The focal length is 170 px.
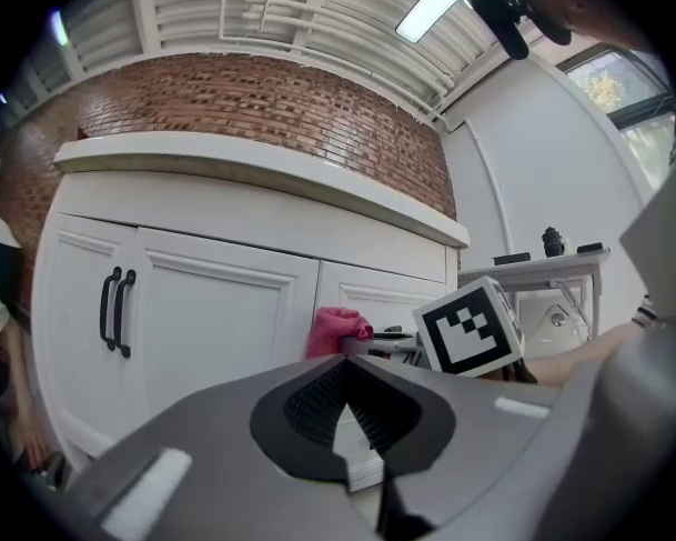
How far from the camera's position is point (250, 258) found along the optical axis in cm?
22.0

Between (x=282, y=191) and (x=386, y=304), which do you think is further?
(x=386, y=304)

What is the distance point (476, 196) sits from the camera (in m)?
1.132

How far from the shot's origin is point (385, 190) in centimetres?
27.2

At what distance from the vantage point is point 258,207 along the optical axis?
23.2cm

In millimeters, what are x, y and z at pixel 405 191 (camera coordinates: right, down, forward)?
(461, -540, 1037)

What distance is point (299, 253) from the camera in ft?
0.813

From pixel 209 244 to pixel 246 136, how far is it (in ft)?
3.024

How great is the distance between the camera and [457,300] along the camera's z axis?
0.113m

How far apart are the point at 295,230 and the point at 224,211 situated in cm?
11.1

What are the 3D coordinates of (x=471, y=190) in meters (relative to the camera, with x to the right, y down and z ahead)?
(1.184, -0.718, 1.175)

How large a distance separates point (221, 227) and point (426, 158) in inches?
65.26

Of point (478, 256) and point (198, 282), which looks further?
point (478, 256)

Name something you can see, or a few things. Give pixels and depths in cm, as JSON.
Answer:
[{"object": "cloth", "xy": [333, 330], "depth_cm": 20.8}]

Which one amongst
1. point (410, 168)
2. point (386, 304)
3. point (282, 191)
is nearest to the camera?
point (282, 191)

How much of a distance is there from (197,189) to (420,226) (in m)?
0.397

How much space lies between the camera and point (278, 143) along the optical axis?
76.5 cm

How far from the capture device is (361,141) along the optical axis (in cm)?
95.9
